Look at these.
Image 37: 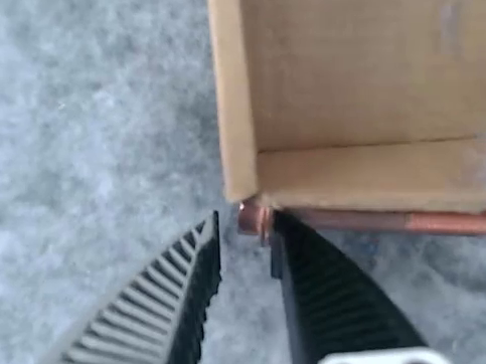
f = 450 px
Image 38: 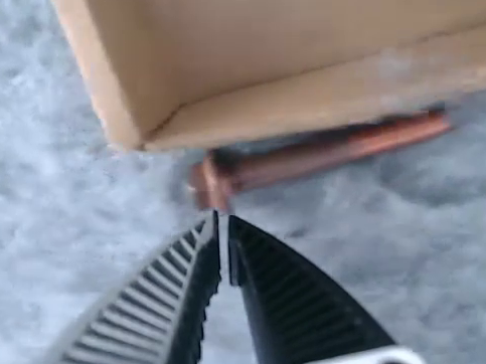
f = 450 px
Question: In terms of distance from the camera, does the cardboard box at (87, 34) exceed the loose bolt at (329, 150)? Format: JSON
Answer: {"estimate": false}

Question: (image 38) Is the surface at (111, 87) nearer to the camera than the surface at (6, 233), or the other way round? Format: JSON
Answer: {"estimate": "surface at (111, 87)"}

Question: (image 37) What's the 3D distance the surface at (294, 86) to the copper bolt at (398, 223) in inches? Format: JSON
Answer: {"estimate_in": 1.7}

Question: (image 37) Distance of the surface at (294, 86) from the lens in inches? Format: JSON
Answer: {"estimate_in": 4.5}

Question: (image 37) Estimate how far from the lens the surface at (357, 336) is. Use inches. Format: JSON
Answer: {"estimate_in": 3.3}

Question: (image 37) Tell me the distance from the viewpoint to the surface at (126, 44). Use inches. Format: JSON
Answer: {"estimate_in": 4.5}

